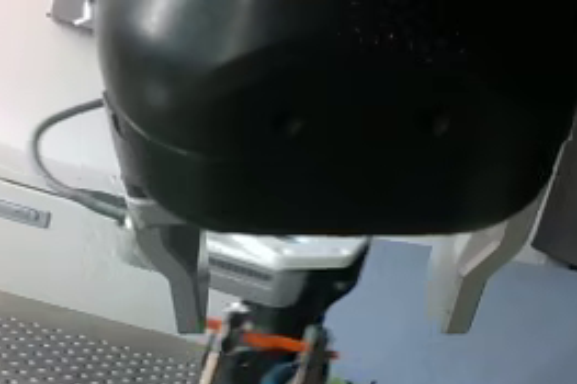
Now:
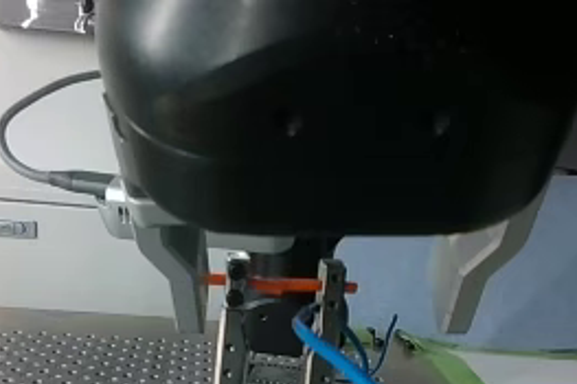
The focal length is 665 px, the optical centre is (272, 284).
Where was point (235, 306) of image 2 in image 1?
[225, 351]
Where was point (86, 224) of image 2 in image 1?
[98, 228]
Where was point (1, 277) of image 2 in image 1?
[4, 259]
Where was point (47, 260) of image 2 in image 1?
[52, 251]
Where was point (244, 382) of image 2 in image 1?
out of view
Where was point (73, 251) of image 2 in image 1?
[79, 248]
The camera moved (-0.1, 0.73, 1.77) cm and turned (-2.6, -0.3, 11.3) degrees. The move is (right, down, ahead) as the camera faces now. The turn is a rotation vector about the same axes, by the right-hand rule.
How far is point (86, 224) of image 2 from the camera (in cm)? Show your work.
Match in image 1: (98, 228)
Lens distortion: small
Without the rotation = (98, 228) rotated by (2.6, 0.3, -11.3) degrees = (90, 233)
Parallax in y = 233 − 224 = 9 px, too small to triangulate
Depth by eye ≈ 106.9 cm
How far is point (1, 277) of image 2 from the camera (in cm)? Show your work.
Match in image 1: (4, 259)
Lens distortion: small
Without the rotation = (4, 259) rotated by (2.6, 0.3, -11.3) degrees = (5, 282)
Parallax in y = 282 − 277 = 5 px, too small to triangulate
Depth by eye ≈ 107.7 cm
